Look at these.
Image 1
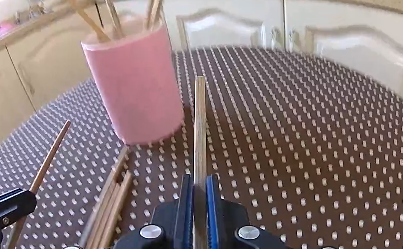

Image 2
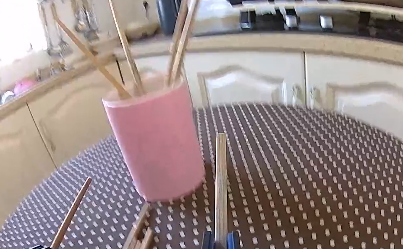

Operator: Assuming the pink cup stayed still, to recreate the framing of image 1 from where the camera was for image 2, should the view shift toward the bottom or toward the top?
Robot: toward the bottom
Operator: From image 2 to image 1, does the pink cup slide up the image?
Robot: yes
